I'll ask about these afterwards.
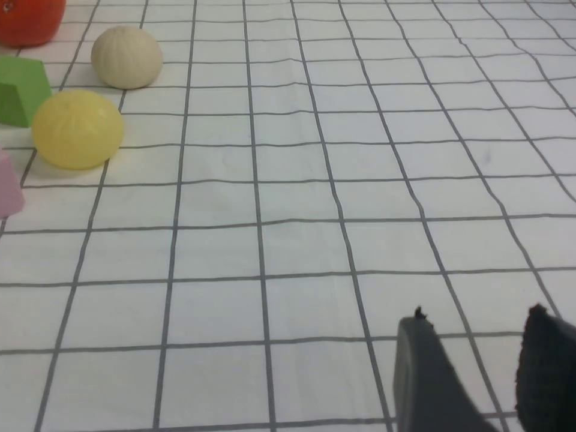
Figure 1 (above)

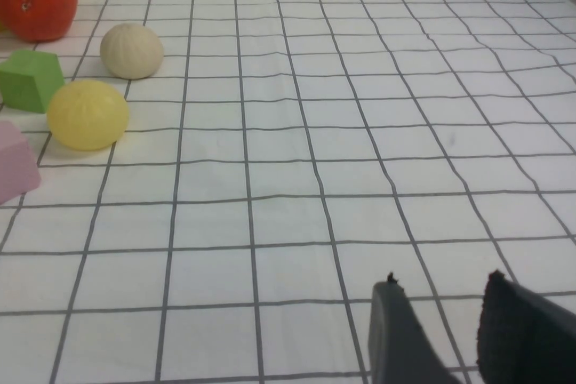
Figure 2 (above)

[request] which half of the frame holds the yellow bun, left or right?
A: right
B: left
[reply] B: left
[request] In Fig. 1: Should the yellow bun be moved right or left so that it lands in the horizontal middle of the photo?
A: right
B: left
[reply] A: right
